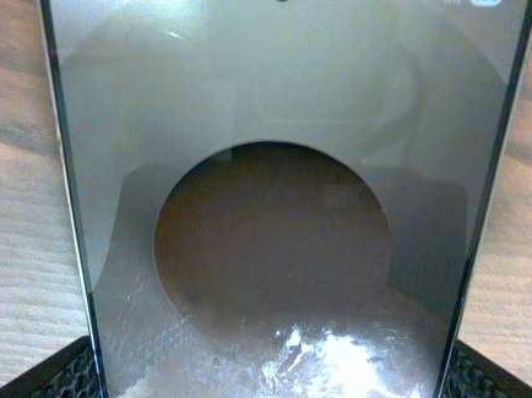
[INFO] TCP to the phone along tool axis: 10 mm
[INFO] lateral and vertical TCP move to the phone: 3 mm right and 54 mm up
